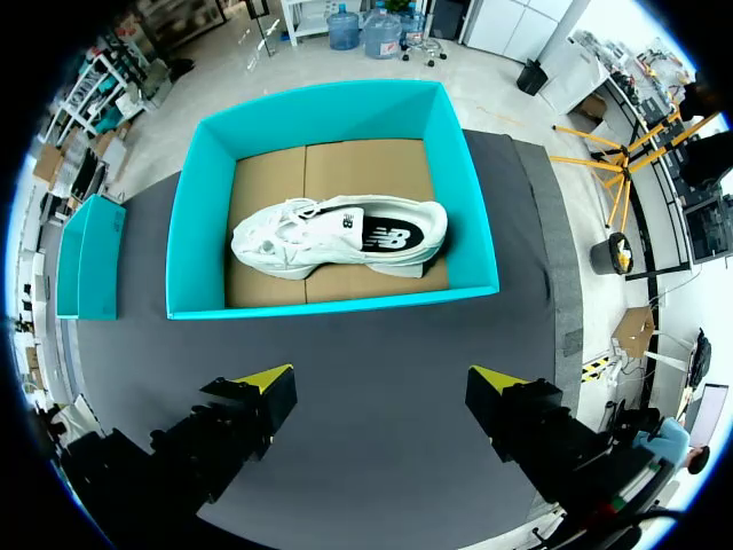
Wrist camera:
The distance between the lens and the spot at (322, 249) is 26 cm.
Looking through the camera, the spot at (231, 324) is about 33 cm away.
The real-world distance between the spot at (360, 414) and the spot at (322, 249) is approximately 25 cm.
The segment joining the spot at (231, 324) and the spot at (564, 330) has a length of 59 cm.
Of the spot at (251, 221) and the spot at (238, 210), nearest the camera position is the spot at (251, 221).
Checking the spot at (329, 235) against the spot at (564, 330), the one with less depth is the spot at (329, 235).
